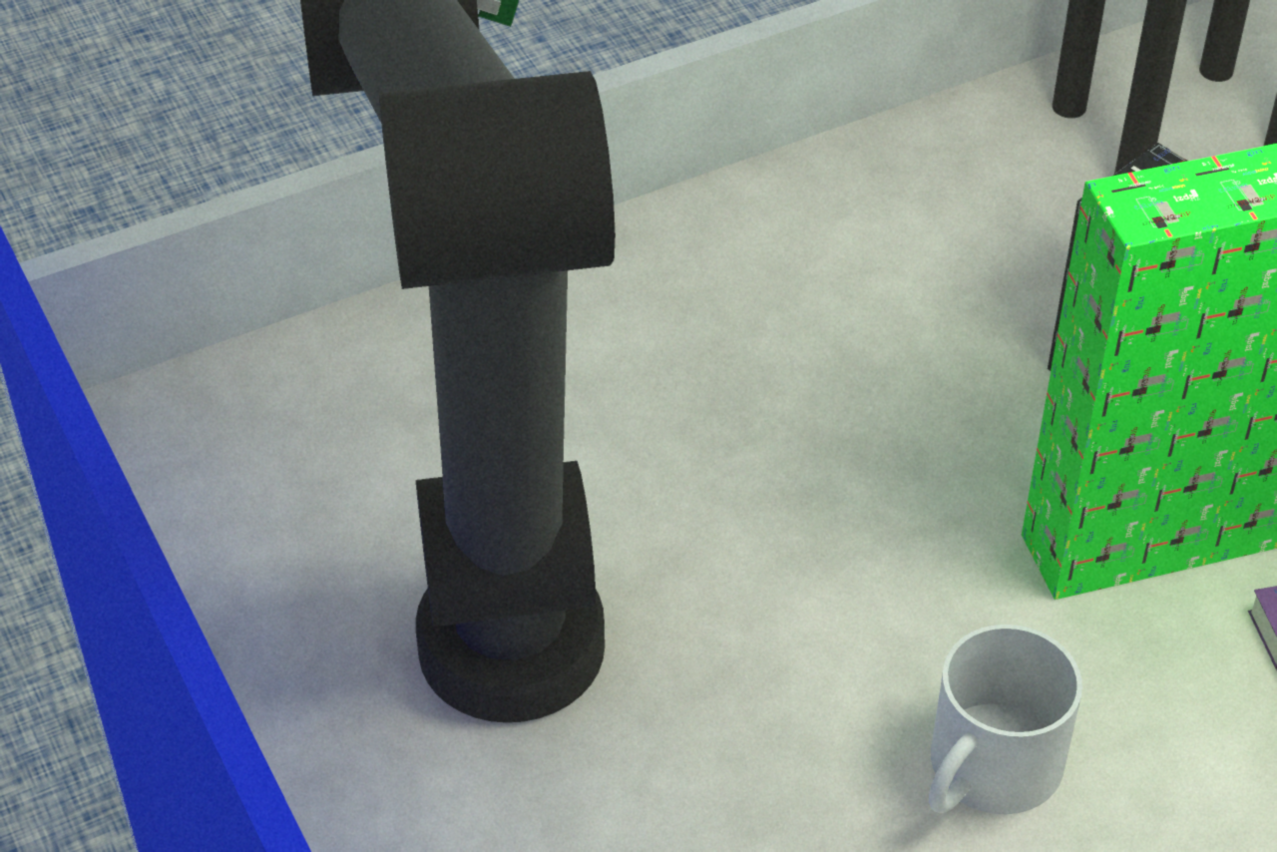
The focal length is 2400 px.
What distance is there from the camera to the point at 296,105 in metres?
2.869

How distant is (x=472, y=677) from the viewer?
145.4 cm

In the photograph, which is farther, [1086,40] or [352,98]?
[352,98]

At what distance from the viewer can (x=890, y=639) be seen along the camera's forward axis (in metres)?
1.517

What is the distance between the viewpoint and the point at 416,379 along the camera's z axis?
1.672 m

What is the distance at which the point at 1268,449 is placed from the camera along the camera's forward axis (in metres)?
1.484

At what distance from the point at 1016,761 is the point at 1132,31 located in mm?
770

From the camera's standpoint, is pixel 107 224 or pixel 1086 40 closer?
pixel 1086 40

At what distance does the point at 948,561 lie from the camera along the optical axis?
5.120 ft

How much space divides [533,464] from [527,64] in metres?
1.705

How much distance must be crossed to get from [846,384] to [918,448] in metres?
0.075

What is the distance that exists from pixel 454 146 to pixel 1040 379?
0.721 m

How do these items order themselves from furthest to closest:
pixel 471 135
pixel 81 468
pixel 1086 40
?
pixel 1086 40
pixel 81 468
pixel 471 135

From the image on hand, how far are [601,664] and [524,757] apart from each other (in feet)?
0.265

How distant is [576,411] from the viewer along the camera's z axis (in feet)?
5.416

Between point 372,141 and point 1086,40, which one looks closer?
point 1086,40

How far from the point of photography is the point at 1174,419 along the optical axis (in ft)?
4.707

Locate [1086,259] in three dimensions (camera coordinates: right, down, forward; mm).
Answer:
(256, -95, 1368)

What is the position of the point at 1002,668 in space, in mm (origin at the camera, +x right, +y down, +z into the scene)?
(220, 147, 1452)

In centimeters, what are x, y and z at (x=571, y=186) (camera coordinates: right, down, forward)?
(-3.0, -10.6, 105.8)

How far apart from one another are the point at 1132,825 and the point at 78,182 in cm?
172.8

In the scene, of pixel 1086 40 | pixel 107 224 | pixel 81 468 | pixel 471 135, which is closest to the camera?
pixel 471 135

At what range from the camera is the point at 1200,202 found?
133.4cm
